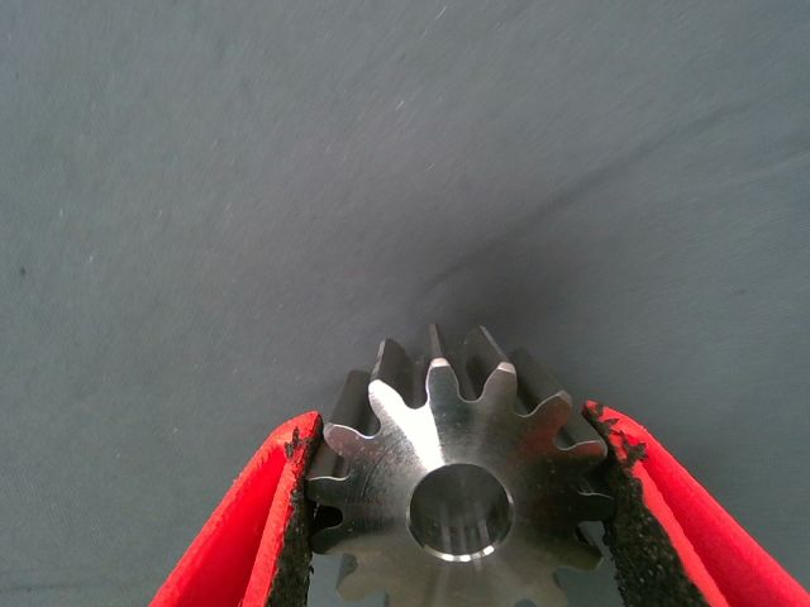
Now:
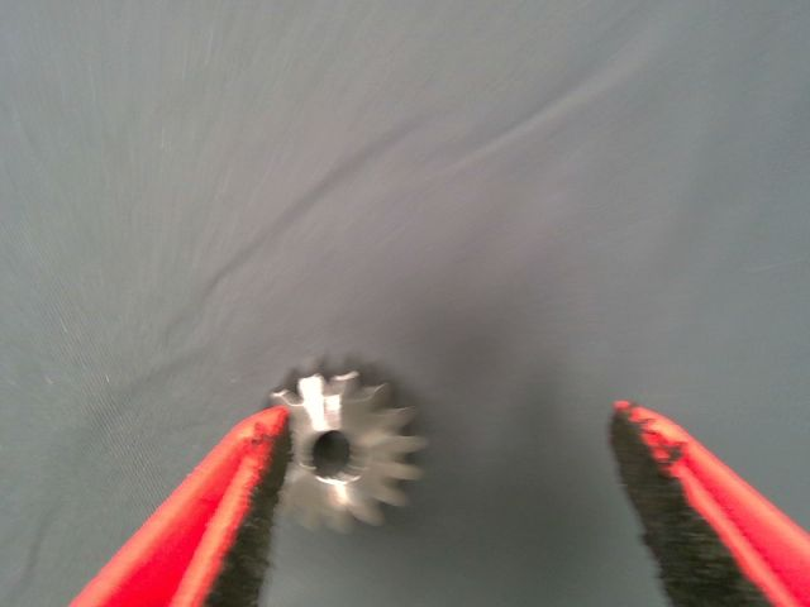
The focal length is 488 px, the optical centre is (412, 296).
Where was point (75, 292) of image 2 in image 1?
[261, 286]
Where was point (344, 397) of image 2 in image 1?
moved
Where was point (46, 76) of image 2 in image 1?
[257, 23]
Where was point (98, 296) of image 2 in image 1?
[286, 293]
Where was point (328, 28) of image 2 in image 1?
out of view
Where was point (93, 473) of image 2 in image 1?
hidden
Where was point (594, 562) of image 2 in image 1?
out of view
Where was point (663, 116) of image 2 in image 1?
out of view
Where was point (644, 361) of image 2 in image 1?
out of view
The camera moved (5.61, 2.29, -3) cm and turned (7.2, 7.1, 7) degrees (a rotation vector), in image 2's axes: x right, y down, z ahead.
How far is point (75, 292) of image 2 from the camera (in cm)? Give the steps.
Match in image 1: (261, 286)
Lens distortion: small
With the camera's turn undone = (261, 286) rotated by (-7.2, -7.1, -7) degrees = (194, 372)
Parallax in x = 194 - 75 = 119 px
Pixels from centre = 194 - 412 = -218 px
Depth = (focal length * move right - pixels from centre * move ahead) / parallax = (488 * 5.61 - (-218) * (-3)) / 119 = (2737.68 - 654) / 119 = 2083.68 / 119 = 17.5 cm
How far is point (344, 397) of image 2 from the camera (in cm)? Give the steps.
Match in image 1: it moved, so can't triangulate
Depth ~ 16.6 cm
